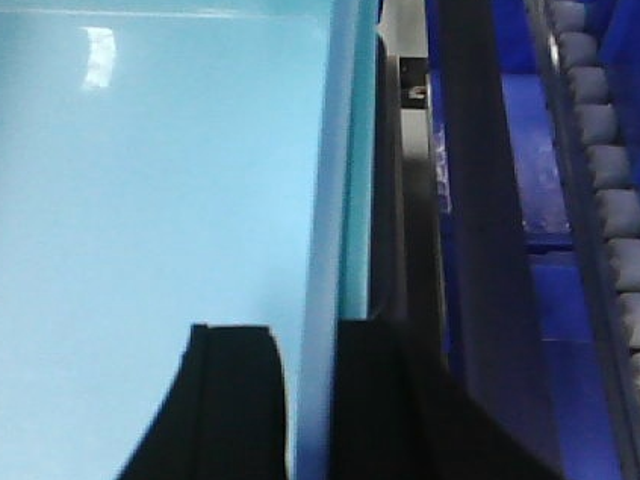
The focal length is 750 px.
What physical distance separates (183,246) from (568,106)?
1.188 ft

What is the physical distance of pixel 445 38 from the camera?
480 millimetres

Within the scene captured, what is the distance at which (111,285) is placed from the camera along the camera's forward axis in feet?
0.71

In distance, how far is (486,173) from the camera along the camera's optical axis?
410 millimetres

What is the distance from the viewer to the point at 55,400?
0.687ft

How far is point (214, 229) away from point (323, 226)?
10.0cm

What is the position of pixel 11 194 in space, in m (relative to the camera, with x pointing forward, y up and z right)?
(0.215, 0.013, -0.090)

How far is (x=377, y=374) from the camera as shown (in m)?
0.10

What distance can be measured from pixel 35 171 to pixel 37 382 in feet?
0.20

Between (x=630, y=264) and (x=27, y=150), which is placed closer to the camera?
(x=27, y=150)

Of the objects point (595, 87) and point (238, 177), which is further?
point (595, 87)

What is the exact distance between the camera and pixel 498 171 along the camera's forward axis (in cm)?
41.2

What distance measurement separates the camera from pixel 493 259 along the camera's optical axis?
37.7 centimetres

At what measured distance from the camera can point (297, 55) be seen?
9.03 inches

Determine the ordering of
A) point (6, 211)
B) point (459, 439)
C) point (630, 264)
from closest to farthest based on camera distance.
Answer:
point (459, 439) → point (6, 211) → point (630, 264)

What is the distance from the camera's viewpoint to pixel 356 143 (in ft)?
0.46

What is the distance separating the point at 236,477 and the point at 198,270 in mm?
138

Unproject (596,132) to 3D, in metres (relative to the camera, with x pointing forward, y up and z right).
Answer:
(0.486, 0.070, 0.178)

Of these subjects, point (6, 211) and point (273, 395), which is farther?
point (6, 211)

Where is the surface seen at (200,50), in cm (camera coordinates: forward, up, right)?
(22.5, 5.8, -3.7)

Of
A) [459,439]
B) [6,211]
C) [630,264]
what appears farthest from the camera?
[630,264]

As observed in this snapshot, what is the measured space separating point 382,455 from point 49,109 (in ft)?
0.56

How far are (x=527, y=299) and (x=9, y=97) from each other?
24.9 cm
